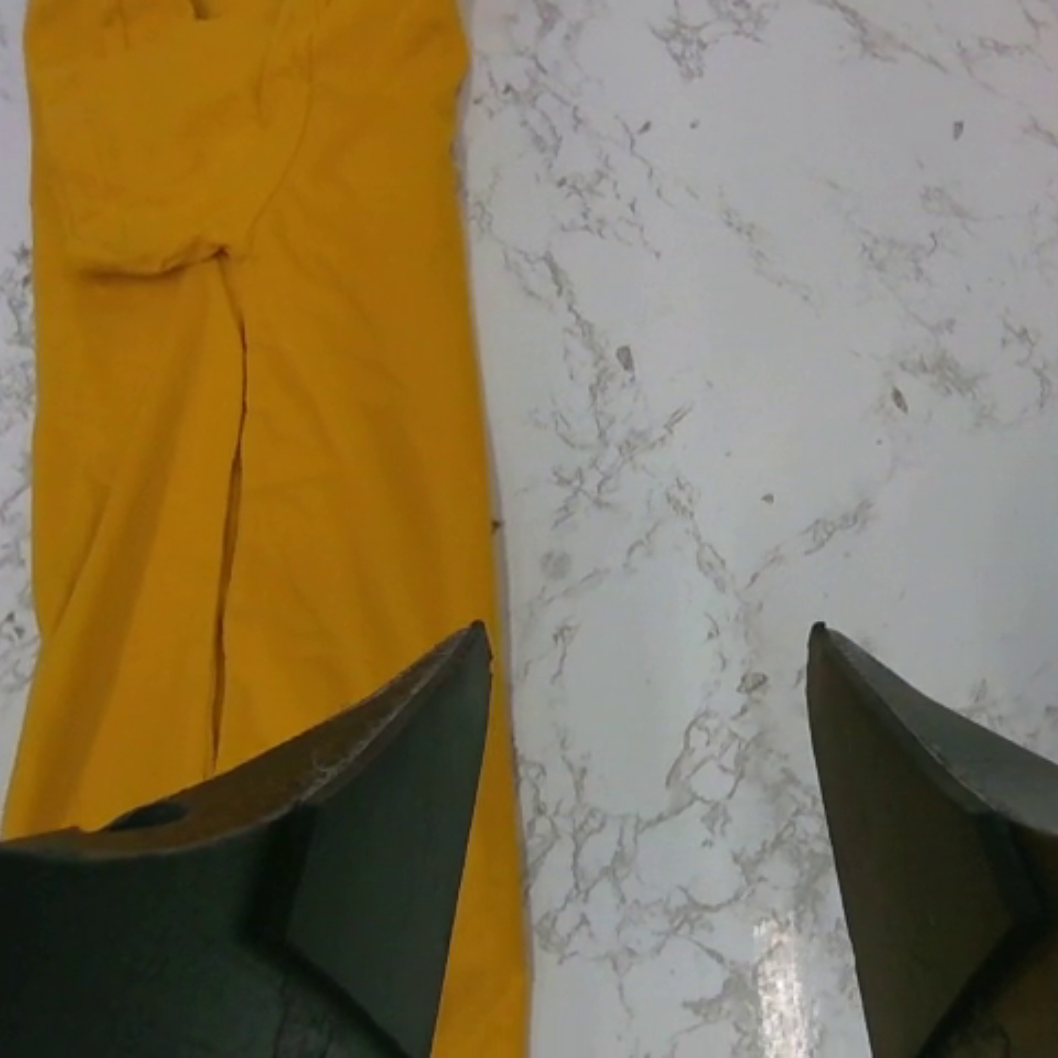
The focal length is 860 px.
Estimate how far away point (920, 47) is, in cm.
48.4
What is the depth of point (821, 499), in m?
0.379
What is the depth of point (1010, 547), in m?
0.372
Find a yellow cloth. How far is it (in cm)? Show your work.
Position in the image: (261, 474)
Edges: (38, 418), (481, 418)
Size in pixels = 481 - 38 = 443 px
Real size ≈ 19.7 cm
Distance from the camera = focal length · real size / size in pixels = 860 · 19.7 / 443 = 38.2 cm
